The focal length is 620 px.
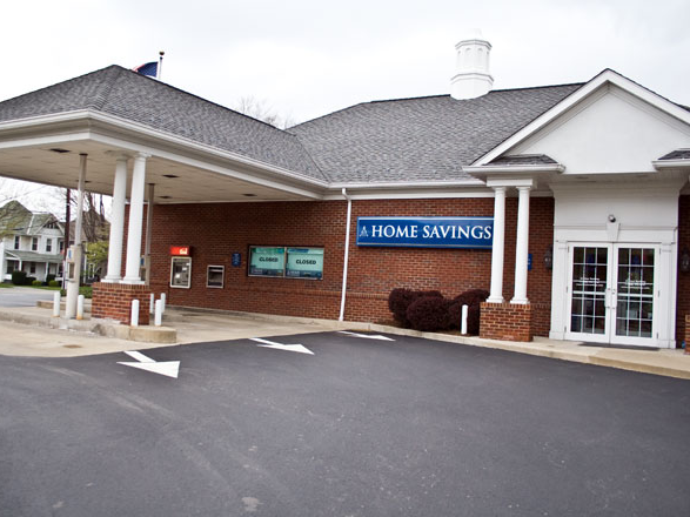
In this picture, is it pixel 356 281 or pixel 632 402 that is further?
pixel 356 281

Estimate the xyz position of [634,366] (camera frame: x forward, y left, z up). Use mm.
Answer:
(11001, -5103, -1898)

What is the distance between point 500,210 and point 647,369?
189 inches

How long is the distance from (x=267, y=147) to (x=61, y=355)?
9.06 metres

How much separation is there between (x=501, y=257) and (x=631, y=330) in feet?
10.9

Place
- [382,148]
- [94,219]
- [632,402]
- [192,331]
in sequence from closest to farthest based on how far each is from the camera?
1. [632,402]
2. [192,331]
3. [382,148]
4. [94,219]

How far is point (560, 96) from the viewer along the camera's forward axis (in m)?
19.1

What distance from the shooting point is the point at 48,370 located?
808 centimetres

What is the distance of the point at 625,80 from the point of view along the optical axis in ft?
42.6

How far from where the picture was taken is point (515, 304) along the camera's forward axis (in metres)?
13.7

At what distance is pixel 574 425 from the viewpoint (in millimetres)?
6688

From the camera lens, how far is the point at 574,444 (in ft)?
19.6

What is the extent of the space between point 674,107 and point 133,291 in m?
11.4

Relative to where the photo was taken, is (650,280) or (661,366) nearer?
(661,366)

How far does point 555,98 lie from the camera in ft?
63.2

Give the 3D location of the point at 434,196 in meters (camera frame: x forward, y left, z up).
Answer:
(16.40, -2.35, 1.63)

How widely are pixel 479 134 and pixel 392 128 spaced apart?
3.29 meters

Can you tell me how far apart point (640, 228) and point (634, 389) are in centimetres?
595

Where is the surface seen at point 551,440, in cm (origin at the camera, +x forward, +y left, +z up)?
(607, -202, -177)

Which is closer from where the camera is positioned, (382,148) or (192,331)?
(192,331)

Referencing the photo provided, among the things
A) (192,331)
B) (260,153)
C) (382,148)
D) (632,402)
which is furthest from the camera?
(382,148)

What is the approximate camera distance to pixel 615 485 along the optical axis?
191 inches

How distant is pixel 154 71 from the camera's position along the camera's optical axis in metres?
18.2
